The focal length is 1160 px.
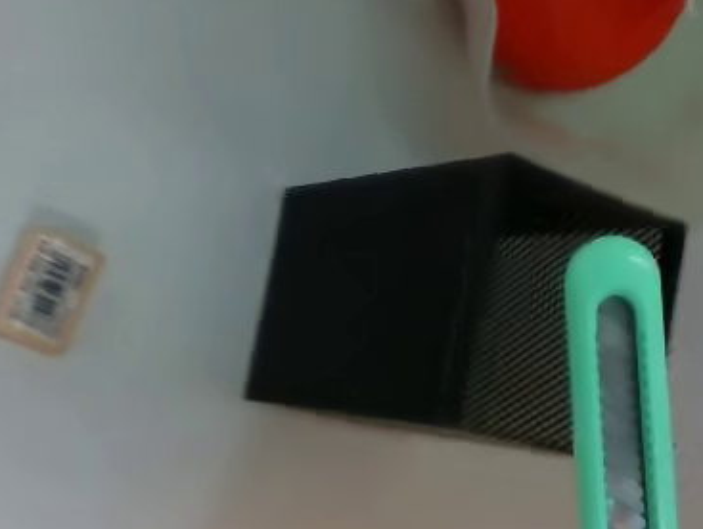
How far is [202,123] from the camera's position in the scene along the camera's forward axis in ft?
1.196

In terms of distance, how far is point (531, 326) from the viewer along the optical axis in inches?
13.00

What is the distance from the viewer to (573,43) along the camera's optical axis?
0.400 m

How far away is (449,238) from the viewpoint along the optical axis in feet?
0.987

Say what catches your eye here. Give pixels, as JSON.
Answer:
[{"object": "knife", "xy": [629, 483]}]

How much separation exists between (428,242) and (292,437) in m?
0.103

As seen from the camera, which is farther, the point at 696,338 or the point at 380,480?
the point at 696,338

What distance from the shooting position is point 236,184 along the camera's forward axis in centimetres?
37.1

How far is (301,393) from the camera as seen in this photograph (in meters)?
0.342

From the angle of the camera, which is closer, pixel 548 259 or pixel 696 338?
pixel 548 259

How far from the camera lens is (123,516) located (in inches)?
13.62

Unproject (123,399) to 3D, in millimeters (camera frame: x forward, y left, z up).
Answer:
(347, 68, -40)

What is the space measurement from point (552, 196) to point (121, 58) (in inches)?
5.40

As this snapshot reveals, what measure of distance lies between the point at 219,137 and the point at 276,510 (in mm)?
122

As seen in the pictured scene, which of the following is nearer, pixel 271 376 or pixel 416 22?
pixel 271 376

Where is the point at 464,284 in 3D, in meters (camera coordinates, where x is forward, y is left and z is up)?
(0.290, -0.028, -0.005)

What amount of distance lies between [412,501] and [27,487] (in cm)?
13.8

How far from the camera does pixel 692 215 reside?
43.7 cm
